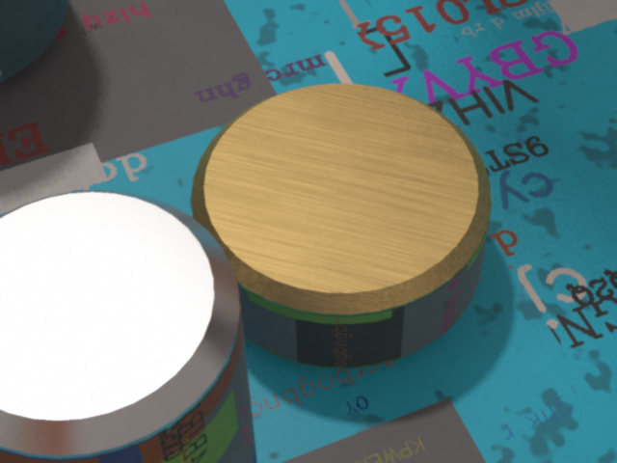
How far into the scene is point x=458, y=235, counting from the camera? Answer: 33.2 cm
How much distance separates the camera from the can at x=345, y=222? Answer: 33.6 cm
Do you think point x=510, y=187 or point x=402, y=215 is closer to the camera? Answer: Point x=402, y=215
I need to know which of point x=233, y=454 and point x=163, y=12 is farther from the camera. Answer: Point x=163, y=12
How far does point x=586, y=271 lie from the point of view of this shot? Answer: 36.8 cm
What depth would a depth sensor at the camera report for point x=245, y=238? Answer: 33.3 cm
